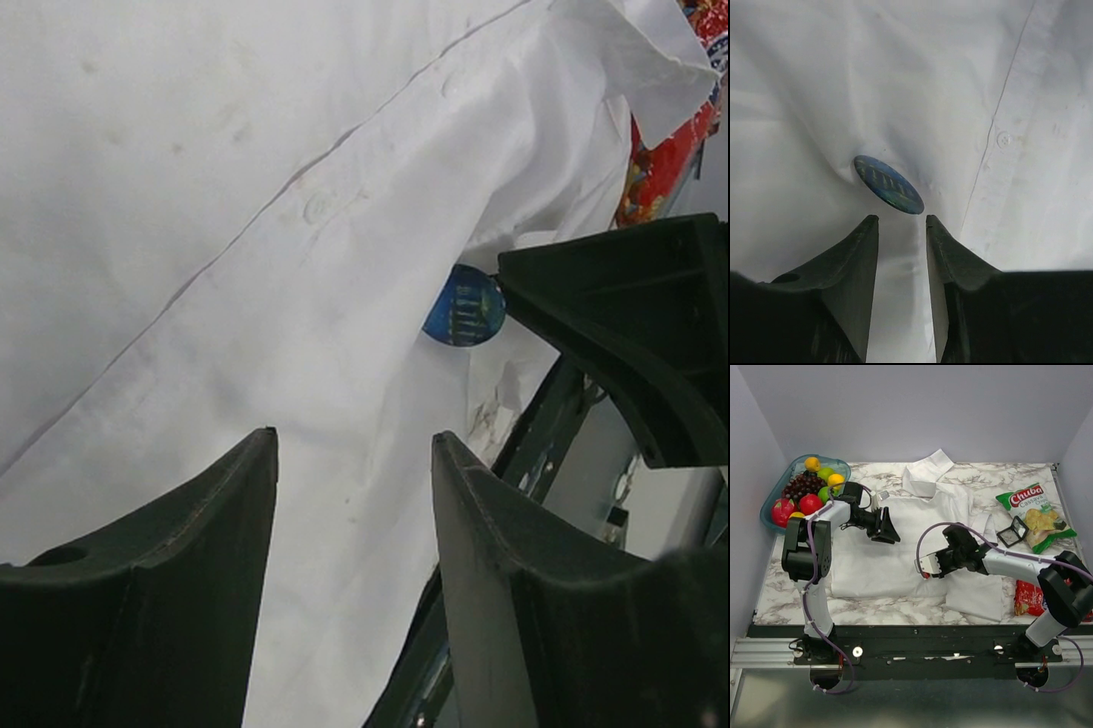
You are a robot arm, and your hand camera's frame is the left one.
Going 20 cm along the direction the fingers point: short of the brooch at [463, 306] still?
no
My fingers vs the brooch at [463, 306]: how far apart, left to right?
4.4 cm to the right
